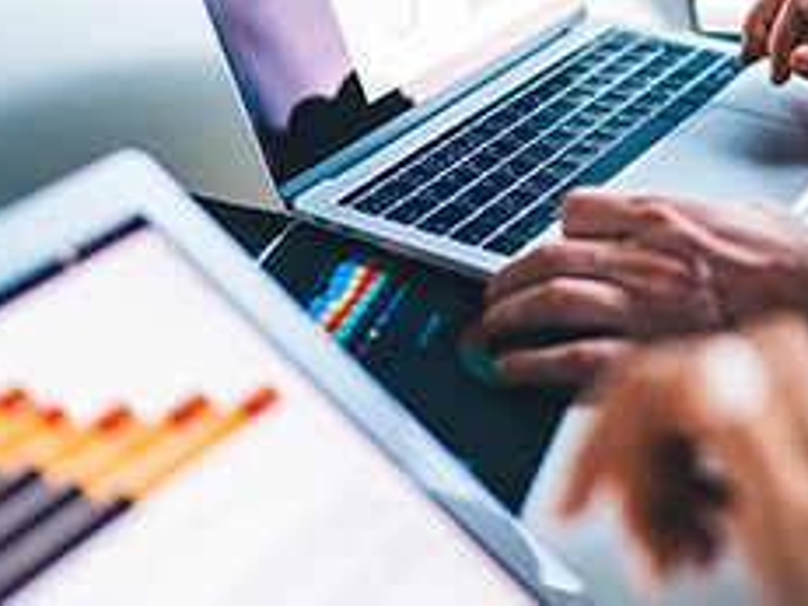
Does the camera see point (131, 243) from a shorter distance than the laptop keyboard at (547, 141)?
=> yes
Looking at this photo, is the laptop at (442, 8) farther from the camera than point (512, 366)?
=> yes
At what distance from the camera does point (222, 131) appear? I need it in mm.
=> 873 millimetres
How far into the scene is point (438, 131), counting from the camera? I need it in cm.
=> 85.7 centimetres
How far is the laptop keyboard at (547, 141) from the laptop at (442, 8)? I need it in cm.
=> 8.6 centimetres
